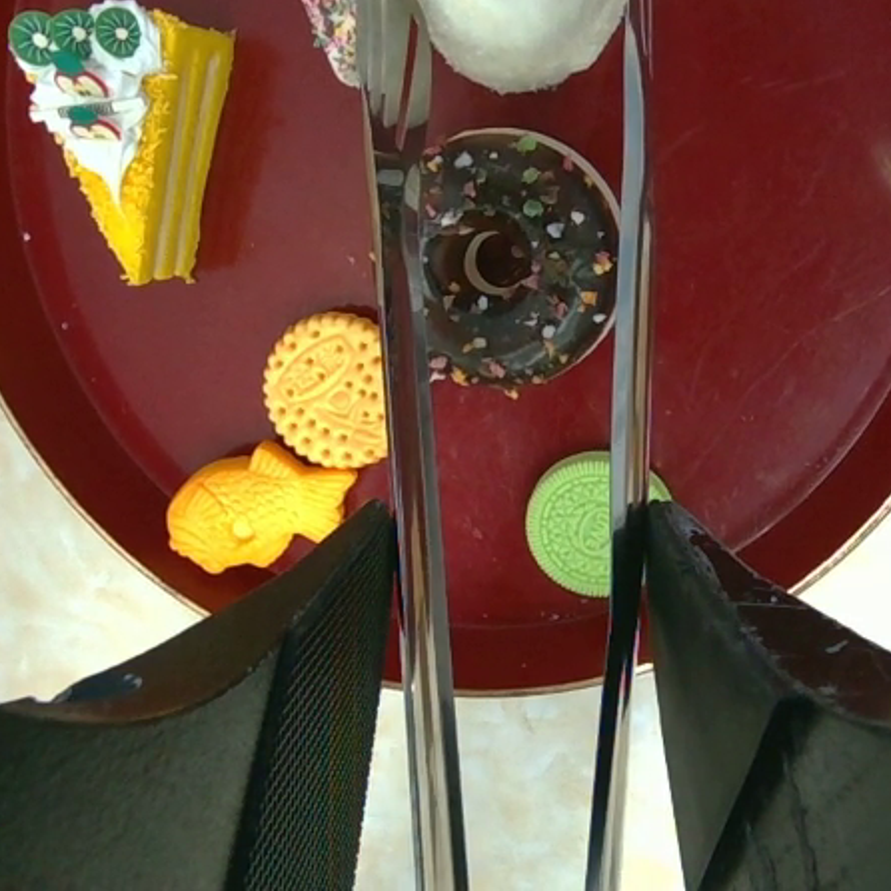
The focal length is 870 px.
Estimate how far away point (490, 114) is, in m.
0.240
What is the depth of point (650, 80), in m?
0.227
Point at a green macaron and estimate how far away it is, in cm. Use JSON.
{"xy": [566, 522], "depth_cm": 25.7}
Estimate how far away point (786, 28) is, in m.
0.220
